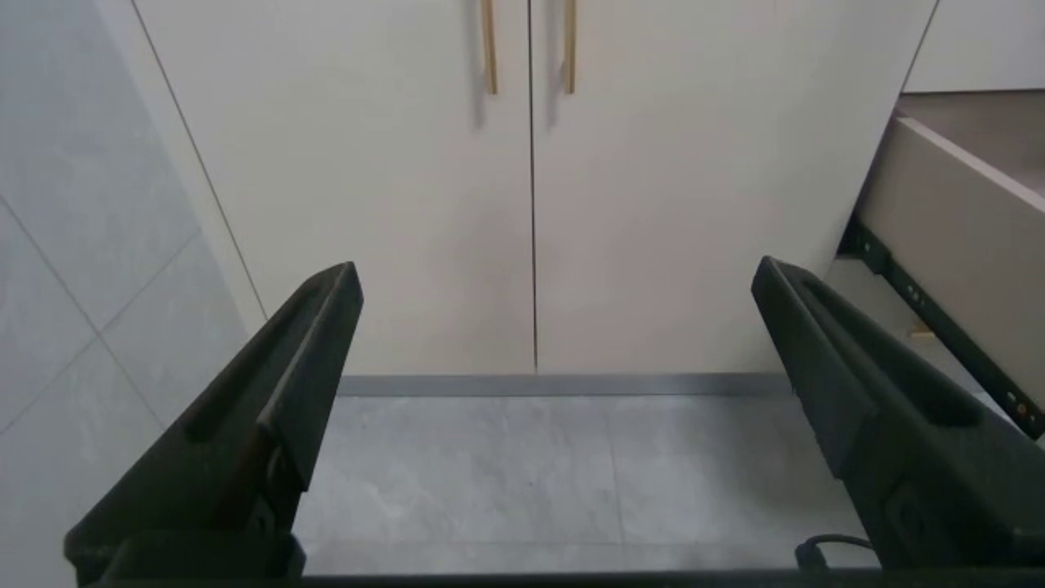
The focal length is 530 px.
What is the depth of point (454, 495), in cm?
79.5
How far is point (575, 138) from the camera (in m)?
0.586
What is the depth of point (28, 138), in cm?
44.4
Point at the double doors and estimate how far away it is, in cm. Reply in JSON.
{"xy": [686, 180], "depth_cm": 61.4}
